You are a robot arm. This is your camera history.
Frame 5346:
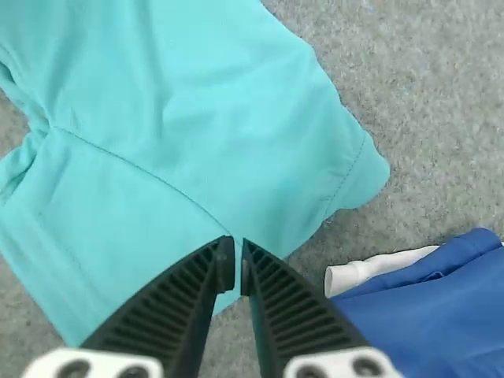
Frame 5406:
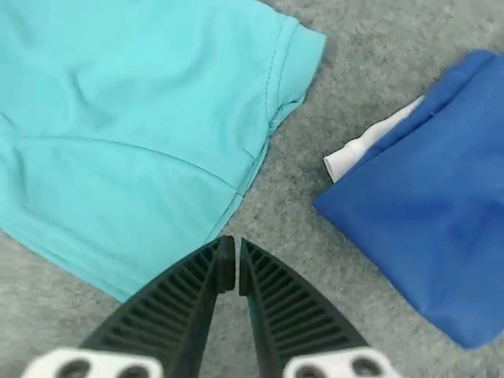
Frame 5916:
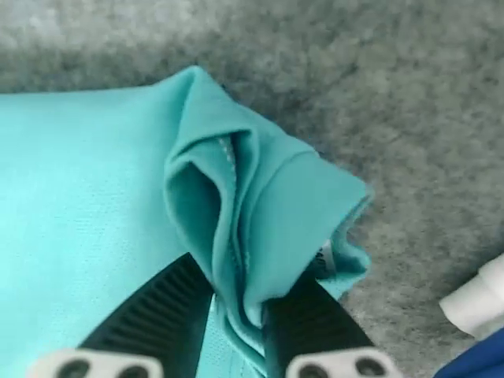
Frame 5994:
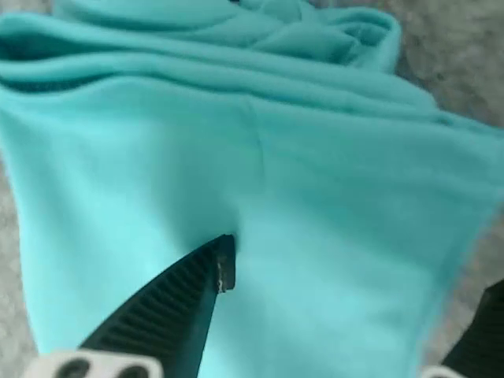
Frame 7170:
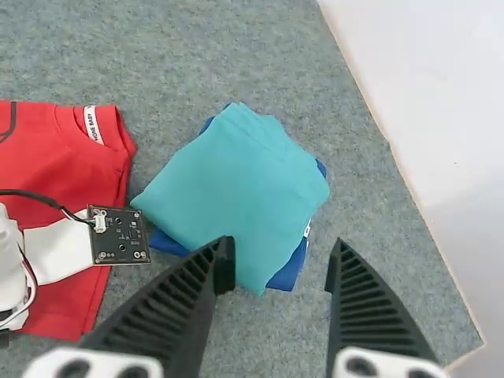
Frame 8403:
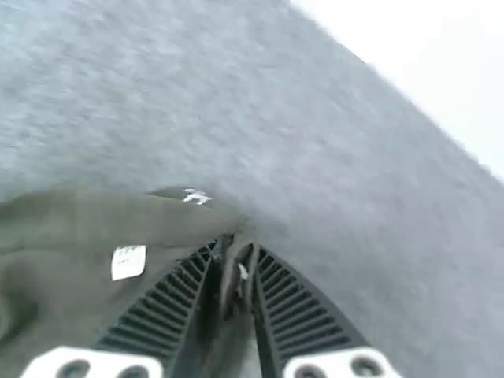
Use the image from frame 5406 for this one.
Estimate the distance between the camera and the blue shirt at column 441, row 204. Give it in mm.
around 242mm

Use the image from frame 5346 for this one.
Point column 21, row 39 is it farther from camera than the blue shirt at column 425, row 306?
no

